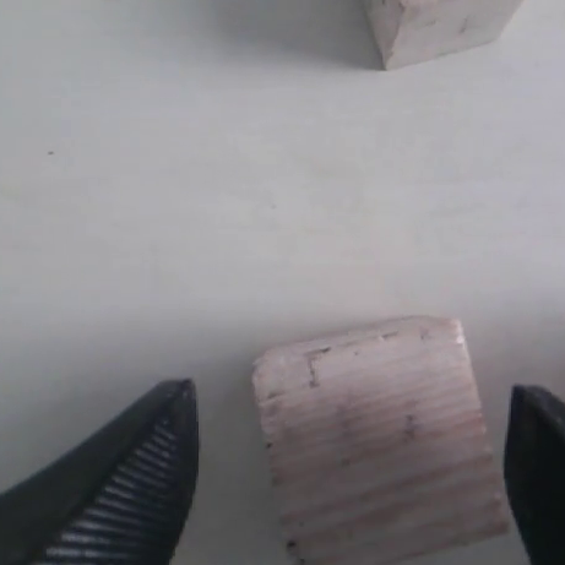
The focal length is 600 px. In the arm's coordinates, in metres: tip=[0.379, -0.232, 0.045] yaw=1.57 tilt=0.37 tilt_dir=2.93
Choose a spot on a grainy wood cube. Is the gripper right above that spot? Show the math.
Grainy wood cube: pixel (381, 441)
Where the gripper would land: (354, 406)
Offset right in the image ≈ 0.006 m
Offset up in the image ≈ -0.008 m
Image right, in the arm's axes = (cos(yaw), sin(yaw)) = (cos(1.57), sin(1.57)) = (0.001, 1.000)
Image up, in the arm's axes = (-sin(yaw), cos(yaw)) = (-1.000, 0.001)
Move = offset right × image right + offset up × image up = 0.006 × (0.001, 1.000) + (-0.008) × (-1.000, 0.001) = (0.008, 0.006) m
Target = tip + move = (0.379, -0.232) + (0.008, 0.006) = (0.387, -0.226) m
Length of the move = √(0.008² + 0.006²) = 0.010 m
Lined up (within 0.02 m)? 0.010 < 0.02, so yes
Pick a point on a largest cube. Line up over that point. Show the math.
Largest cube: pixel (440, 25)
Where the gripper would land: (354, 406)
Offset right in the image ≈ 0.026 m
Offset up in the image ≈ 0.100 m
Image right, in the arm's axes = (cos(yaw), sin(yaw)) = (cos(1.57), sin(1.57)) = (0.001, 1.000)
Image up, in the arm's axes = (-sin(yaw), cos(yaw)) = (-1.000, 0.001)
Move = offset right × image right + offset up × image up = 0.026 × (0.001, 1.000) + 0.100 × (-1.000, 0.001) = (-0.100, 0.026) m
Target = tip + move = (0.379, -0.232) + (-0.100, 0.026) = (0.279, -0.206) m
Length of the move = √((-0.100)² + 0.026²) = 0.103 m
Lined up before moving (within 0.02 m)? 0.103 ≥ 0.02, so no
